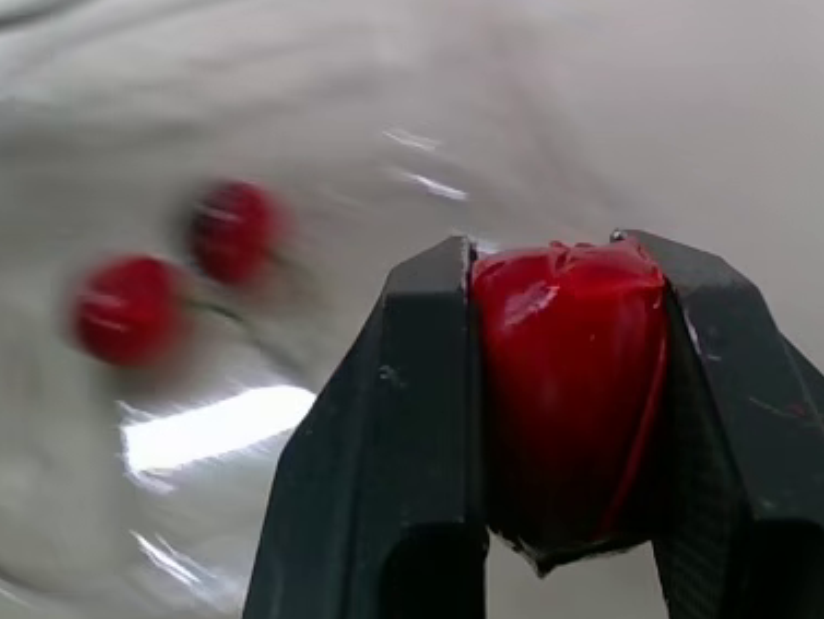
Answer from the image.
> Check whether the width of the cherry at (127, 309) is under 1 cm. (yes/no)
No
